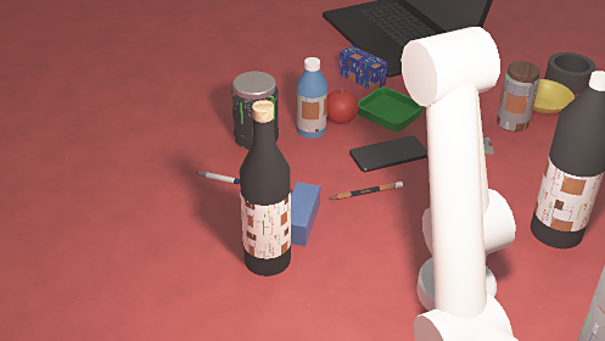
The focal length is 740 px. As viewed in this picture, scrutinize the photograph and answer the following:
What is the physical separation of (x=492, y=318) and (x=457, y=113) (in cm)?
27.3

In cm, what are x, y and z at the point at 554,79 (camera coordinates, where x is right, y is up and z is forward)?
(55.5, 20.0, 161.2)

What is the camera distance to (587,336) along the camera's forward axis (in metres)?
0.98

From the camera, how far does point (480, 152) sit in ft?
3.31

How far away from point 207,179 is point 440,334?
1.908ft

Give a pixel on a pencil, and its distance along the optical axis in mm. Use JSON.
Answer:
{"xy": [368, 190], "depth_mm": 1336}

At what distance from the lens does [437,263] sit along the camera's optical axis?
986 mm

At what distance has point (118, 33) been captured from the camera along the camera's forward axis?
180.6cm

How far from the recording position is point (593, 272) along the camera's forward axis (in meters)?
1.20

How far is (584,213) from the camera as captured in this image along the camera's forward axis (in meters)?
1.19

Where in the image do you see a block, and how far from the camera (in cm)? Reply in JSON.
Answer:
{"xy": [303, 211], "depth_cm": 123.6}

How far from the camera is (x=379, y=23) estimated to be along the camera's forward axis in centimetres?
183.1

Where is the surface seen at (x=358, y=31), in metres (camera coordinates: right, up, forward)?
(0.138, 0.343, 1.802)

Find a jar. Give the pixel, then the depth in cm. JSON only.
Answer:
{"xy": [244, 99], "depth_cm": 137.0}

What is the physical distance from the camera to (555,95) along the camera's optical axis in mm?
1583
